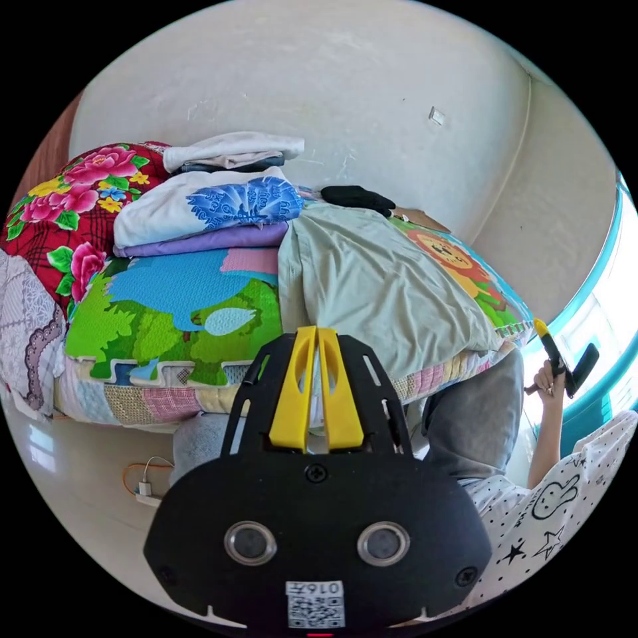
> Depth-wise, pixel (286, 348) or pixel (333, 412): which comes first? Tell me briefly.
It's pixel (333, 412).
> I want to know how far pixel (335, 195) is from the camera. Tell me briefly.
I'd say 84.8 centimetres.
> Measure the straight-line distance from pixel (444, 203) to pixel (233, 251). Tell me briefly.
Estimated: 178.0 centimetres.
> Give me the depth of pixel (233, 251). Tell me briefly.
Depth: 39.3 centimetres.
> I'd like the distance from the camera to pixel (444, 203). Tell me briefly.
That's 122.4 centimetres.
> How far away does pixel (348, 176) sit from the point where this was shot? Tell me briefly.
98.8 centimetres or so.
